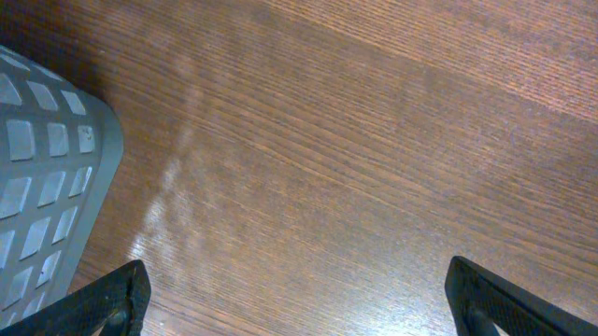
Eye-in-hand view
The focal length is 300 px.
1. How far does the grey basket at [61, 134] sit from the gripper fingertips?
Something like 17.1 cm.
